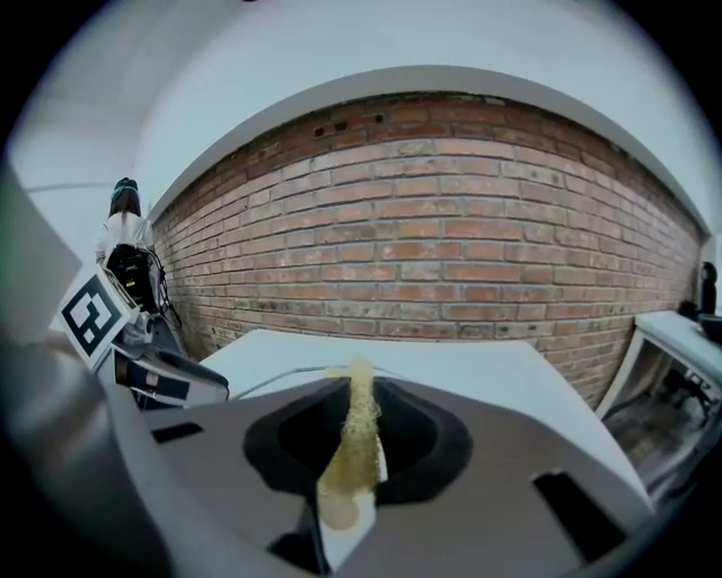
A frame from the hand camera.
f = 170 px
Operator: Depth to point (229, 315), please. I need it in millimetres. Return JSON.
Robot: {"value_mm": 710}
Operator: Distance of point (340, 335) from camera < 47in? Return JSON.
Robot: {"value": true}
